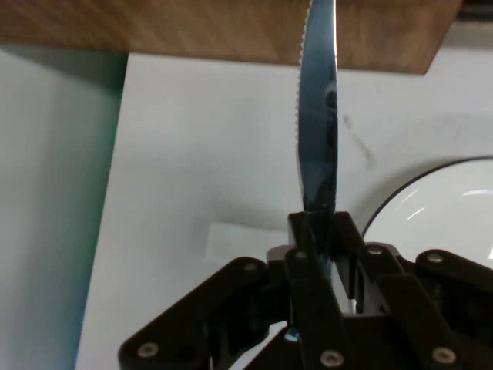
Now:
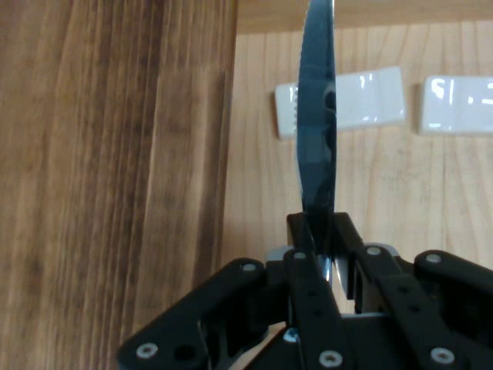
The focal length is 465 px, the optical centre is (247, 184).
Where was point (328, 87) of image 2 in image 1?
moved
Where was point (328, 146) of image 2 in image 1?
moved
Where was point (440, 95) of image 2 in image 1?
out of view
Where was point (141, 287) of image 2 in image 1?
out of view
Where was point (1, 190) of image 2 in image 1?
out of view
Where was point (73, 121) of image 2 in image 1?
out of view
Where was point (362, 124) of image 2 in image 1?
out of view
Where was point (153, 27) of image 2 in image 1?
out of view
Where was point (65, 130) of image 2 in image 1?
out of view
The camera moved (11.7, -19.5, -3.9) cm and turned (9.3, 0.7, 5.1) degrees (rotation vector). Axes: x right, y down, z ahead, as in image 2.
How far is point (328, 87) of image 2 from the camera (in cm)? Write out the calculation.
Same point in image 1: it moved, so can't triangulate
Estimated depth ≈ 16.6 cm
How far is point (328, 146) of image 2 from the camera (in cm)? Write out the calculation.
Same point in image 1: it moved, so can't triangulate
Estimated depth ≈ 17.3 cm
